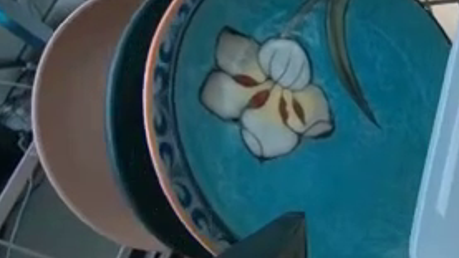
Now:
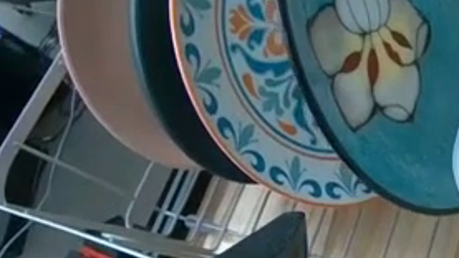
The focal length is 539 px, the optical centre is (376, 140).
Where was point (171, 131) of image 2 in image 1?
[144, 219]
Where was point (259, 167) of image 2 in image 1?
hidden
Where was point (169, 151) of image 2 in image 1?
[143, 236]
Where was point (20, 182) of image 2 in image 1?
out of view
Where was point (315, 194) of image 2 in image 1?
out of view
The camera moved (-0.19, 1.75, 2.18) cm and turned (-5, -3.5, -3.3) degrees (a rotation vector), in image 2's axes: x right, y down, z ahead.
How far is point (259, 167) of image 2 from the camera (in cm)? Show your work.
In image 1: hidden, so can't triangulate
Depth by eye ≈ 27.8 cm
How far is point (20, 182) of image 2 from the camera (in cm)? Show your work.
In image 1: out of view, so can't triangulate
Depth by eye ≈ 201.9 cm
